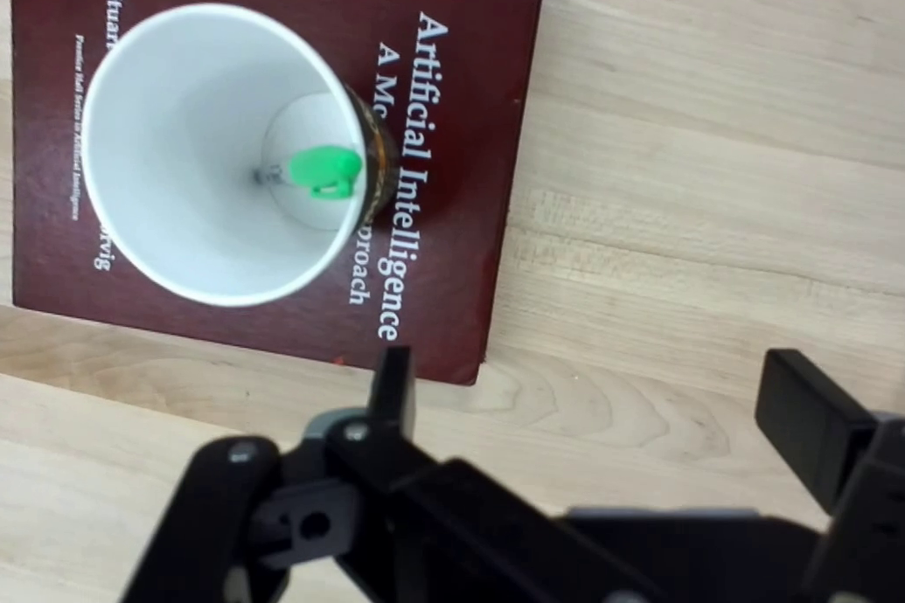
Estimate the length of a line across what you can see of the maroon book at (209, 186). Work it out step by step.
Physical span: about 24.3 cm
Endpoints: (15, 186), (511, 186)
Span in the image = 511 - 15 = 496 px
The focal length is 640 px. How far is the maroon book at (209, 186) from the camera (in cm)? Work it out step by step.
Distance = focal length * physical span / span in the image = 640 * 24.3 / 496 = 31.4 cm
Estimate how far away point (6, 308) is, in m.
0.372
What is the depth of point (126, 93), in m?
0.200
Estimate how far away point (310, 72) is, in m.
0.242
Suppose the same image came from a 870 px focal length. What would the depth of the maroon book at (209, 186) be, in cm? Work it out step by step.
Distance = focal length * physical span / span in the image = 870 * 24.3 / 496 = 42.6 cm
